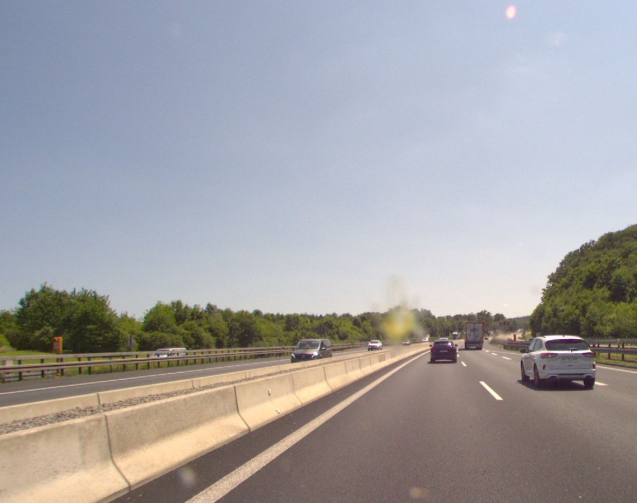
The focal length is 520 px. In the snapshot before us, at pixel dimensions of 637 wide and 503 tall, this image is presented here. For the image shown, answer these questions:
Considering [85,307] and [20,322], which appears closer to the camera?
[85,307]

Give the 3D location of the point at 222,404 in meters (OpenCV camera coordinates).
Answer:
(-1.47, 2.45, 8.60)

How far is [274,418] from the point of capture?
10231 mm

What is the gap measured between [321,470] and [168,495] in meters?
1.63

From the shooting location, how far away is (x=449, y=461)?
19.9 feet

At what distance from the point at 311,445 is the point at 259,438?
42.1 inches

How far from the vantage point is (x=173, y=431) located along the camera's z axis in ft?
22.9

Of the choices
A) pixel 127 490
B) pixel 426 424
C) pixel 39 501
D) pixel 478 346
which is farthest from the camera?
pixel 478 346

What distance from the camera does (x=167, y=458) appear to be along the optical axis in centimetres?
653

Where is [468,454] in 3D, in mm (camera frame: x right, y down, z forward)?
(1934, 2588, 6253)

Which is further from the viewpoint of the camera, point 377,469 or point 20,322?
point 20,322

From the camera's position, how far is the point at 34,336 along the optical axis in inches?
2985

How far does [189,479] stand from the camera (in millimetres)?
5929

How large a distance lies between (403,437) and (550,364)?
7766mm

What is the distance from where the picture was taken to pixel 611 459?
221 inches

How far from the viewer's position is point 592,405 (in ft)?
34.0

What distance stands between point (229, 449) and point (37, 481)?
3198 millimetres

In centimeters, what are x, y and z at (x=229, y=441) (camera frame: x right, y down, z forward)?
(-131, 289, 810)

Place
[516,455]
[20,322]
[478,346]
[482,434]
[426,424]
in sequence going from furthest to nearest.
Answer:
[20,322] → [478,346] → [426,424] → [482,434] → [516,455]

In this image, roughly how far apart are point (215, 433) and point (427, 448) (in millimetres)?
3149

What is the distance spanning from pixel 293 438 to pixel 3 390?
678 inches

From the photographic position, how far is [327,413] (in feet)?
35.9

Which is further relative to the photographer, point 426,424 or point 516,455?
point 426,424
